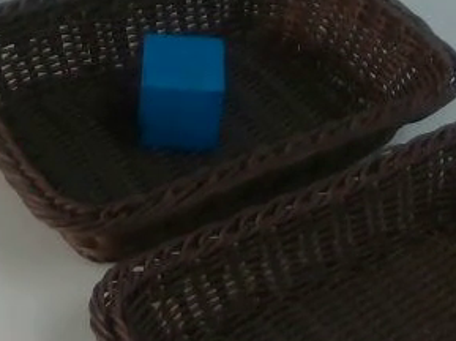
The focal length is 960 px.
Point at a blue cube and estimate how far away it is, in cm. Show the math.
Pixel: (182, 65)
Endpoints: (179, 148), (185, 37)
Size in pixels = √((185 − 179)² + (148 − 37)²) = 111 px
Actual size ≈ 6.8 cm
Depth = focal length × actual size ÷ size in pixels = 960 × 6.8 ÷ 111 = 58.8 cm
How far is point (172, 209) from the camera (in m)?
0.49
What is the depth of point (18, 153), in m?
0.51
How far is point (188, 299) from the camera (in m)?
0.50
